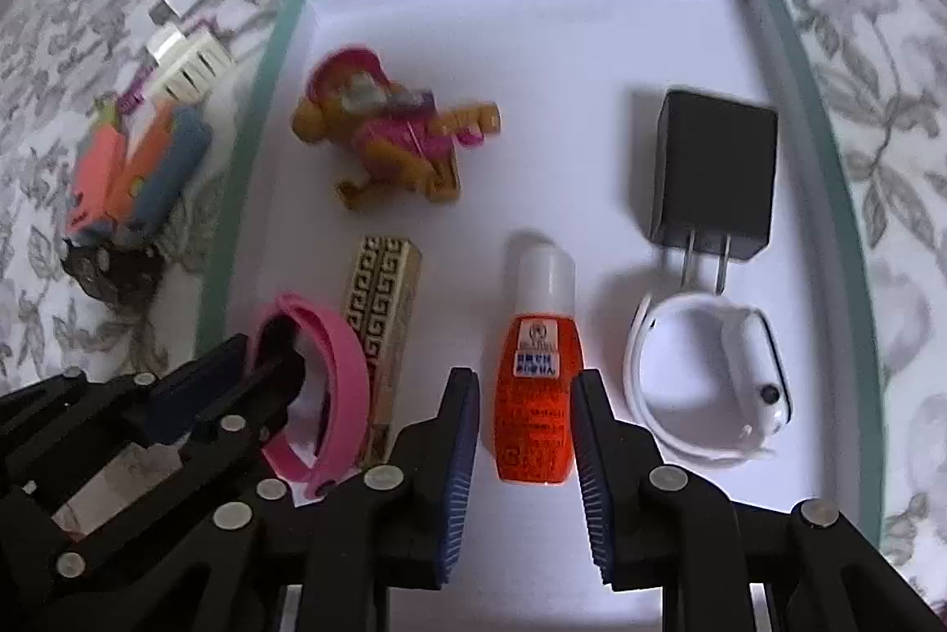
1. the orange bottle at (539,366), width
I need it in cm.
roughly 2.5 cm
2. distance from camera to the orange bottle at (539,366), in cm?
roughly 14.6 cm
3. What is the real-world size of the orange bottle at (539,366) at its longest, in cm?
roughly 7.5 cm
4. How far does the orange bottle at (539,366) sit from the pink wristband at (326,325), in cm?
roughly 6.7 cm
